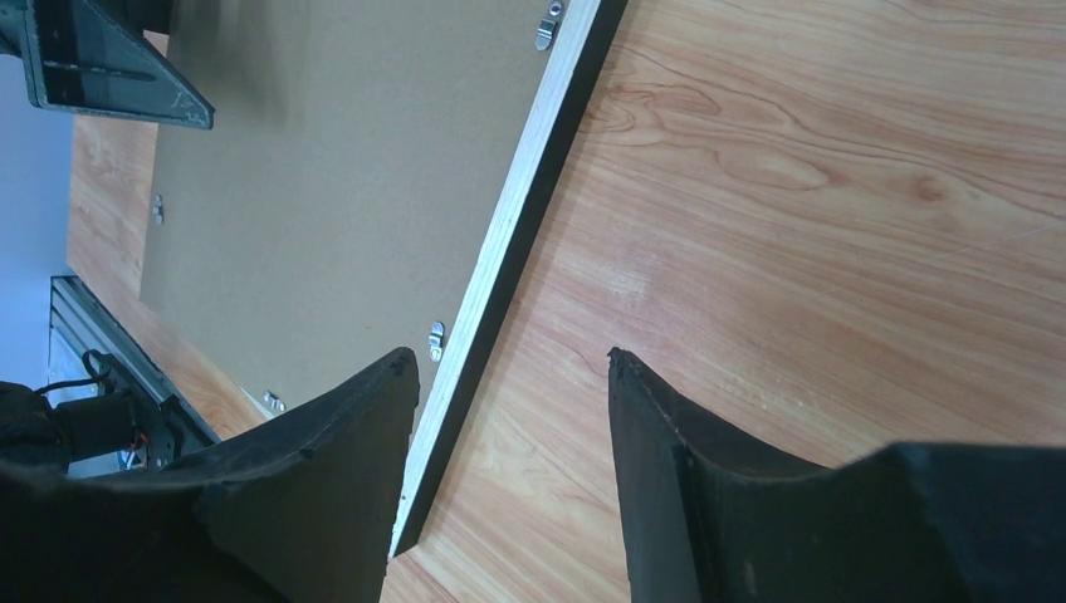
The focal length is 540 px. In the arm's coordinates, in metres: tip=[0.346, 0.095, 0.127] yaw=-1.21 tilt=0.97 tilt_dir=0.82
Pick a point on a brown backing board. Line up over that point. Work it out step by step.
Brown backing board: pixel (331, 195)
Where the gripper would land: (653, 328)
Offset right in the picture ≈ -0.217 m
Offset up in the picture ≈ 0.079 m
Picture right, in the arm's axes = (cos(yaw), sin(yaw)) = (cos(-1.21), sin(-1.21)) = (0.353, -0.936)
Picture up, in the arm's axes = (-sin(yaw), cos(yaw)) = (0.936, 0.353)
Move = offset right * picture right + offset up * picture up = -0.217 * (0.353, -0.936) + 0.079 * (0.936, 0.353) = (-0.003, 0.231) m
Target = tip + move = (0.346, 0.095) + (-0.003, 0.231) = (0.343, 0.326) m
Distance to move = sqrt((-0.003)^2 + 0.231^2) = 0.231 m
Already lined up (within 0.02 m)? 0.231 >= 0.02, so no
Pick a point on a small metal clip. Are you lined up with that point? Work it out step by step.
Small metal clip: pixel (549, 24)
Where the gripper would land: (653, 328)
Offset right in the picture ≈ -0.045 m
Offset up in the picture ≈ 0.142 m
Picture right, in the arm's axes = (cos(yaw), sin(yaw)) = (cos(-1.21), sin(-1.21)) = (0.353, -0.936)
Picture up, in the arm's axes = (-sin(yaw), cos(yaw)) = (0.936, 0.353)
Move = offset right * picture right + offset up * picture up = -0.045 * (0.353, -0.936) + 0.142 * (0.936, 0.353) = (0.117, 0.092) m
Target = tip + move = (0.346, 0.095) + (0.117, 0.092) = (0.463, 0.187) m
Distance to move = sqrt(0.117^2 + 0.092^2) = 0.149 m
Lined up (within 0.02 m)? 0.149 >= 0.02, so no
